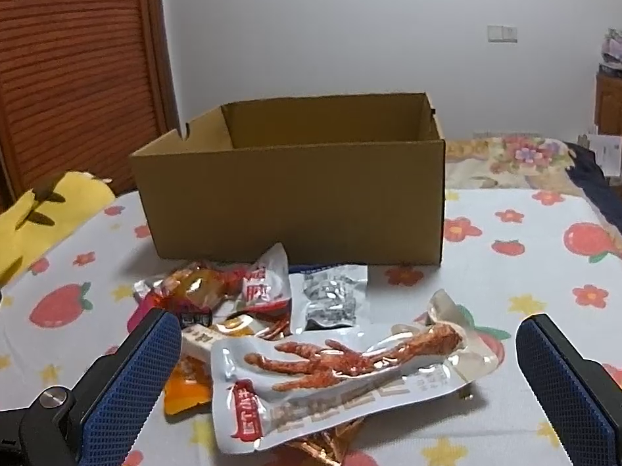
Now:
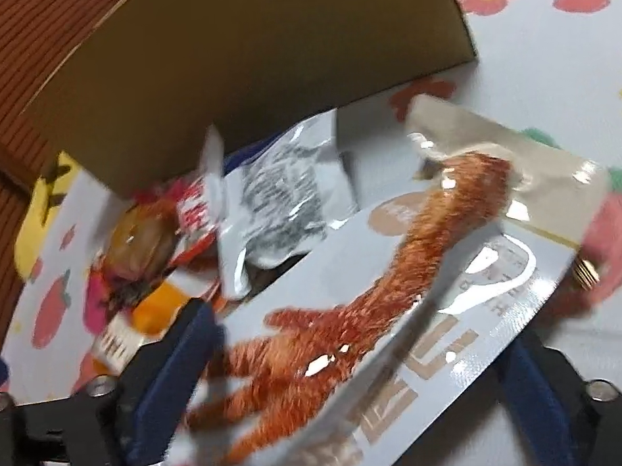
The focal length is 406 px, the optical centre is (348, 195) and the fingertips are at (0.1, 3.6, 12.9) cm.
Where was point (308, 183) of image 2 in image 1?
[350, 296]
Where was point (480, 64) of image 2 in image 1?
[441, 268]
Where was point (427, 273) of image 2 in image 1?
[404, 358]
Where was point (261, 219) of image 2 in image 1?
[322, 303]
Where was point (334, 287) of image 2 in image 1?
[361, 345]
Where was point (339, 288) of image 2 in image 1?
[363, 346]
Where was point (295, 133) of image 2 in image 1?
[343, 269]
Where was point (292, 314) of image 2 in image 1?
[339, 345]
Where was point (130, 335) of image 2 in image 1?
[215, 334]
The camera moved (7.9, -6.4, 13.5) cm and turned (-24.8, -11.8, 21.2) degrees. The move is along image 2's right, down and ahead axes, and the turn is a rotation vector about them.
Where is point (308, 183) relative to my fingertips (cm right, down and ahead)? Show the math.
Match in image 1: (350, 296)
Lens distortion: small
Corrected for the turn = (350, 296) rotated by (24.8, 11.8, -21.2) degrees = (438, 97)
Shift in x = 438 - 308 = 130 px
Pixels from centre = 438 - 348 = 90 px
Depth = (focal length * move right - pixels from centre * move ahead) / shift = (406 * 7.9 - 90 * 13.5) / 130 = (3207.4 - 1215) / 130 = 1992.4 / 130 = 15.3 cm
Right of the camera = (x - centre x) * depth / focal length = (308 - 348) * 15.3 / 406 = -1.5 cm
Down from the camera = (y - centre y) * depth / focal length = (183 - 195) * 15.3 / 406 = -0.5 cm
From the fingertips = (right, down, depth) - fingertips = (-1.5, -0.5, 15.3) - (0.1, 3.6, 12.9) = (-1.6, -4.1, 2.4) cm
Between the fingers? no
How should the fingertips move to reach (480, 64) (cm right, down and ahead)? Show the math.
Match in image 1: (441, 268)
Lens distortion: too large to triangulate
Estimated depth ≈ 19.5 cm
Right of the camera ≈ 6.9 cm
Down from the camera ≈ -6.8 cm
From the fingertips = (right, down, depth) - fingertips = (6.9, -6.8, 19.5) - (0.1, 3.6, 12.9) = (6.8, -10.4, 6.6) cm
Between the fingers? no
